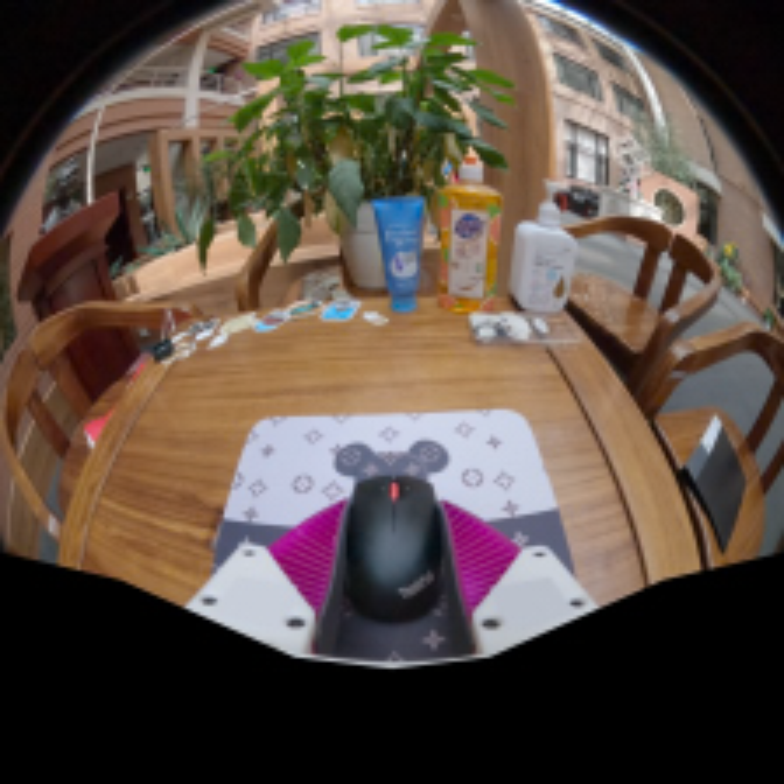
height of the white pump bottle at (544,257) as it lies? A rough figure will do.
15 cm
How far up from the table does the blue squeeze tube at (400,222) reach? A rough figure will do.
15 cm
